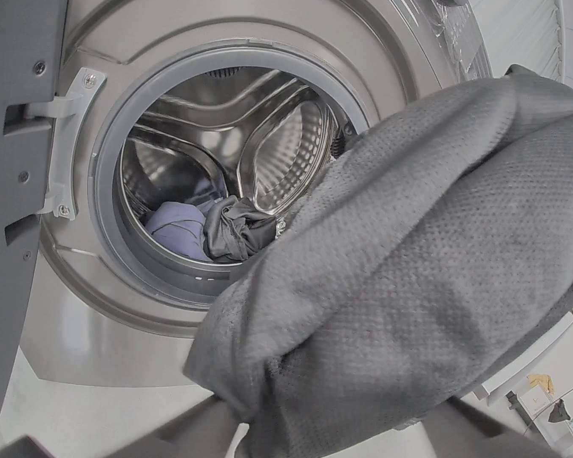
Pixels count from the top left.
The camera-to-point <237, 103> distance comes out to 43.1 centimeters.
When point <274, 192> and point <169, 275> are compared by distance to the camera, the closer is point <169, 275>.
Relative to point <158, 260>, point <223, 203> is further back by 16.1 centimeters.
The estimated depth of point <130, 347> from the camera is 28.9 centimeters.
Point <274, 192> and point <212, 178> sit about 15.2 centimeters from each other.
